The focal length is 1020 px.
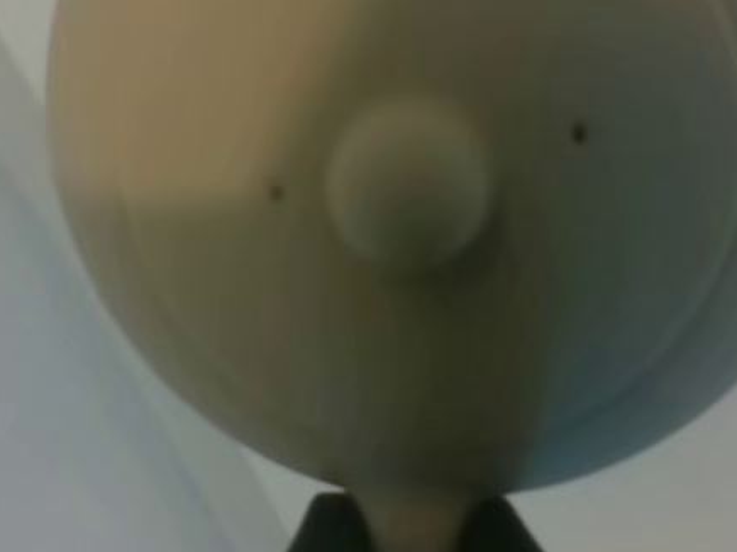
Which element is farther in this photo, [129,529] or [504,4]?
[129,529]

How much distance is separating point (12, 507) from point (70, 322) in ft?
0.25

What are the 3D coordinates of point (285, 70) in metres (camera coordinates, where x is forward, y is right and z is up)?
(0.096, -0.008, 0.019)

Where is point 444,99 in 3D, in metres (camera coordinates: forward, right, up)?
(0.094, 0.007, 0.016)

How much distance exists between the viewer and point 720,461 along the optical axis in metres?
0.25

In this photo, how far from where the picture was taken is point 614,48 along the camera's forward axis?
0.09 m

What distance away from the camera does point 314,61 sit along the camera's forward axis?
0.311 feet

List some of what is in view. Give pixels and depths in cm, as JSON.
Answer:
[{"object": "teapot", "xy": [593, 117], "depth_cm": 9.6}]

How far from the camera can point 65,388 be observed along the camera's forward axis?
427 millimetres

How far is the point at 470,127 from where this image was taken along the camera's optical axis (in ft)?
0.31

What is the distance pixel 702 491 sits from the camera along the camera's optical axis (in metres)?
0.26

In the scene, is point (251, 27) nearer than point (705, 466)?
Yes

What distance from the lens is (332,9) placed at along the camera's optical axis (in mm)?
94

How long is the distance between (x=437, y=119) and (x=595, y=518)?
0.741ft

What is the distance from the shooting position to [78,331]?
0.43 meters

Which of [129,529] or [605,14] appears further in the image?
[129,529]

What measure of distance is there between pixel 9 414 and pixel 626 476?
250 millimetres

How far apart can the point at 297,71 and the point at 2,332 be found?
0.34 m
